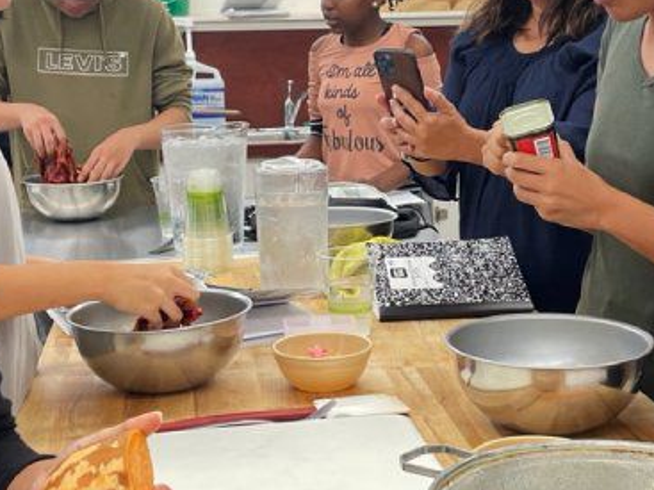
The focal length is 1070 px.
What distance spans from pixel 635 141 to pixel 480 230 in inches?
30.8

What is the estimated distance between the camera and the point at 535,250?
228 cm

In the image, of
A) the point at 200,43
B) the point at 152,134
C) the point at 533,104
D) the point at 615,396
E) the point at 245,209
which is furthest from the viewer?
the point at 200,43

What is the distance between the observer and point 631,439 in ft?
4.61

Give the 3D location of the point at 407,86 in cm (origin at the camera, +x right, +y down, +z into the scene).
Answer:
(18, -35, 232)

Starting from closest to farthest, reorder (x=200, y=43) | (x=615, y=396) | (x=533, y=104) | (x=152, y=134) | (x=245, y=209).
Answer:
(x=615, y=396) → (x=533, y=104) → (x=245, y=209) → (x=152, y=134) → (x=200, y=43)

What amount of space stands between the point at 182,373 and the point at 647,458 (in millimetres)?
809

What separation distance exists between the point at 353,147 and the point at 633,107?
2.15 m

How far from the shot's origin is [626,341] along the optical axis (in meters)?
1.53

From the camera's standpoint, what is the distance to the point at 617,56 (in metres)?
1.90

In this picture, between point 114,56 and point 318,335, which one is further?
point 114,56

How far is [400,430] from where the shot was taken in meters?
1.45

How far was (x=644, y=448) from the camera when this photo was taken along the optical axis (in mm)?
1009

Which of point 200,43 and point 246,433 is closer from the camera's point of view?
point 246,433

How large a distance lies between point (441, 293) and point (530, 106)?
1.47 feet

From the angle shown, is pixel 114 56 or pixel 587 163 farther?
pixel 114 56

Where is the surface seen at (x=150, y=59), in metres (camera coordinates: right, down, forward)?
(-0.61, -0.64, 3.73)

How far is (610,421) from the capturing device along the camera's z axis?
1.42m

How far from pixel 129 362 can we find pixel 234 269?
790 mm

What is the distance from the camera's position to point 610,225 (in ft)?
5.31

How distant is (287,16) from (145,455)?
483 centimetres

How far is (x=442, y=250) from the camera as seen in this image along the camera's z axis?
6.82 feet

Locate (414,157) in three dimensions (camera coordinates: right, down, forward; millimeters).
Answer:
(218, -217, 2650)
